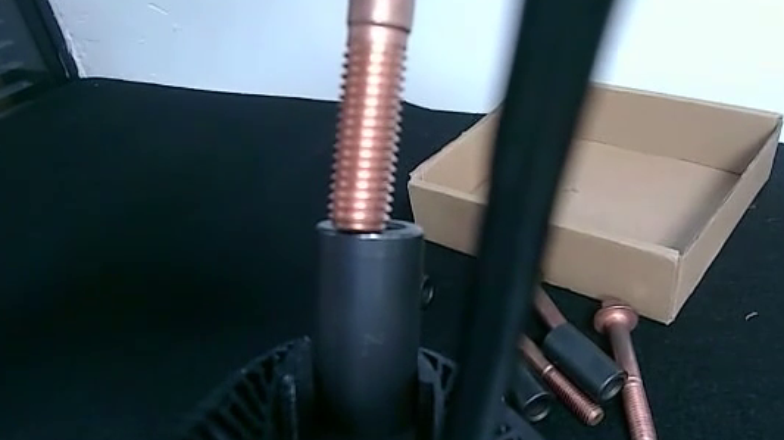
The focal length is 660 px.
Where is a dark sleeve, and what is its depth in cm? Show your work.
Location: (371, 323)
Opposite edges: (363, 430), (370, 233)
Span in pixels = √((370 − 363)² + (430 − 233)²) = 197 px
True span ≈ 3.5 cm
Depth = focal length × true span ÷ span in pixels = 660 × 3.5 ÷ 197 = 11.7 cm
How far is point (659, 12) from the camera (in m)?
0.402
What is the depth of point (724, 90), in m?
0.410
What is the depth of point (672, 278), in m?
0.269
